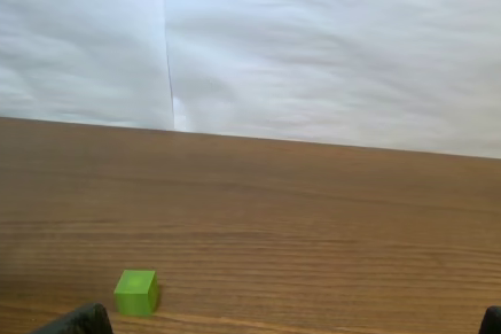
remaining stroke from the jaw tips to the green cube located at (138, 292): 15.7 centimeters
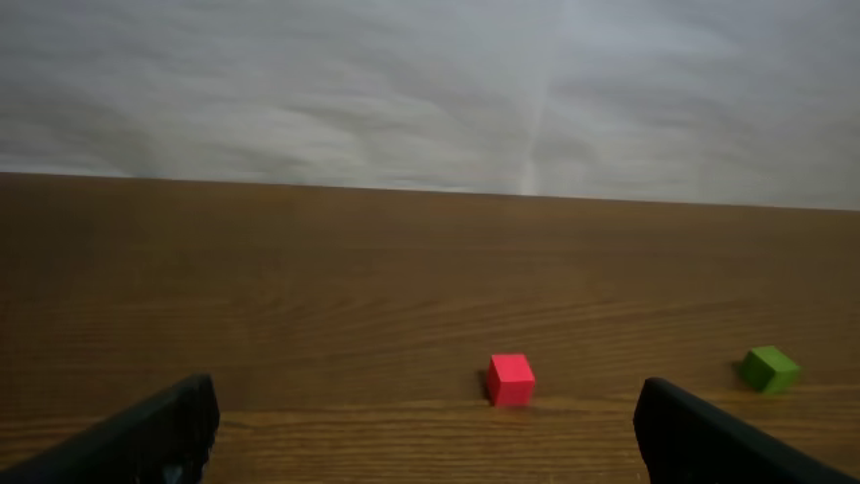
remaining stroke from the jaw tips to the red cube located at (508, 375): 17.1 centimeters
